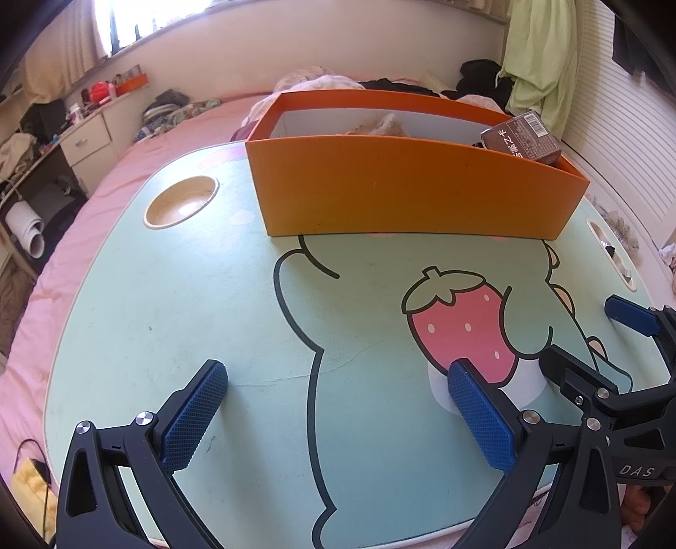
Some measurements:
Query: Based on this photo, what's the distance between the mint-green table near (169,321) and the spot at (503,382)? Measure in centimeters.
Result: Approx. 18.4 centimeters.
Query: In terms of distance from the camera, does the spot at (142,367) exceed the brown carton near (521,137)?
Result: No.
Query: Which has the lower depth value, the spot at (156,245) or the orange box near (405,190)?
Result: The orange box near (405,190).
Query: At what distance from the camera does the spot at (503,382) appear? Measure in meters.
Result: Approx. 0.106 meters.
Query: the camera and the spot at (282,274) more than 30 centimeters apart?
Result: No.
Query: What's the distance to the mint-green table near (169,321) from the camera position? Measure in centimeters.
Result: Approx. 12.7 centimeters.
